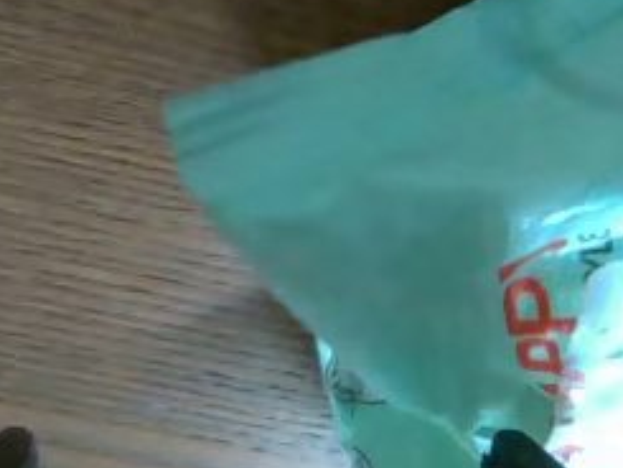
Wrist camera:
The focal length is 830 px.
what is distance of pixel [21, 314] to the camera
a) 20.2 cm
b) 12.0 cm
b) 12.0 cm

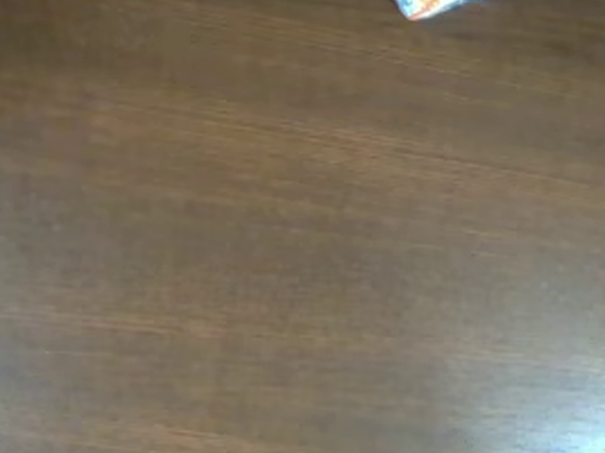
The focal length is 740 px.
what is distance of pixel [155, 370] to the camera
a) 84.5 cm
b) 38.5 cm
b) 38.5 cm

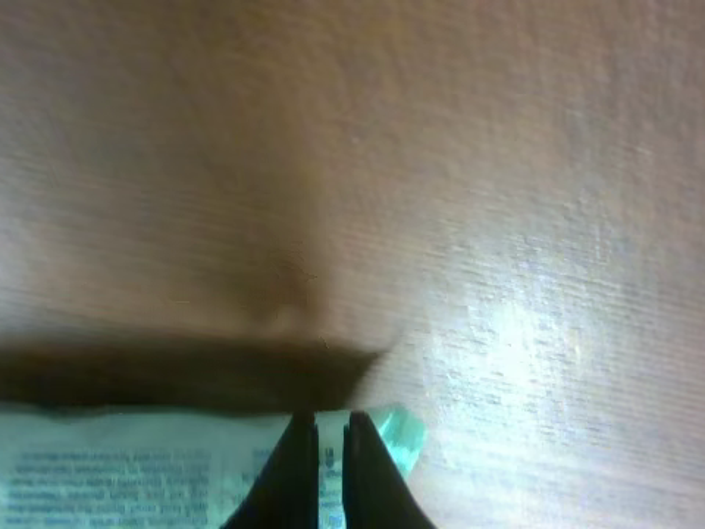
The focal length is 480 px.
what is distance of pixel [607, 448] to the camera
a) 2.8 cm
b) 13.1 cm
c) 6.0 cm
b) 13.1 cm

